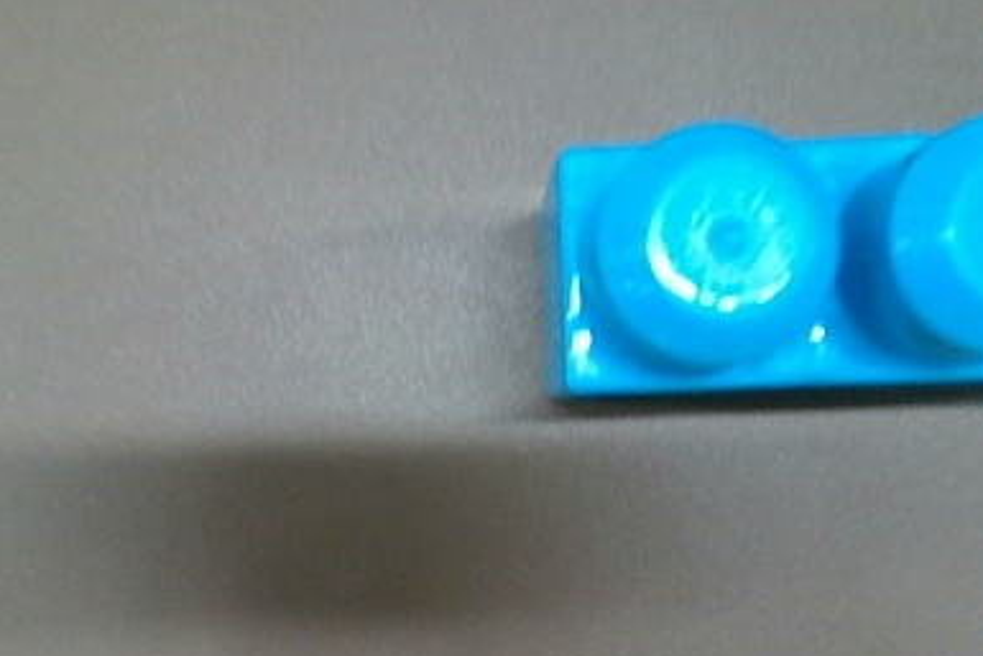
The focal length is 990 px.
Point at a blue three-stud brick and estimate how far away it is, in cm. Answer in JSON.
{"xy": [726, 259], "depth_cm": 11.4}
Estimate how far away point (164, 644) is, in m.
0.17
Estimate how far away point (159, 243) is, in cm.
16.5
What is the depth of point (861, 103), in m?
0.16
